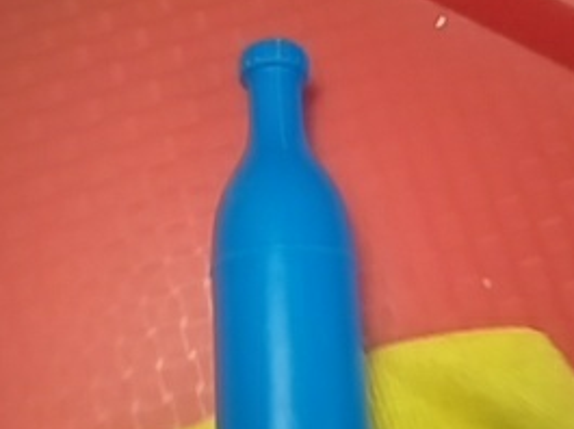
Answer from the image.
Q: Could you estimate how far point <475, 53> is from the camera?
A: 19.0 centimetres
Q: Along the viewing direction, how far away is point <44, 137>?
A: 19.3 centimetres
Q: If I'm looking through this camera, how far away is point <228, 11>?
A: 19.8 centimetres
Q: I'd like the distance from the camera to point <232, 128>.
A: 18.9 centimetres
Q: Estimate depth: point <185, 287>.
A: 17.9 centimetres
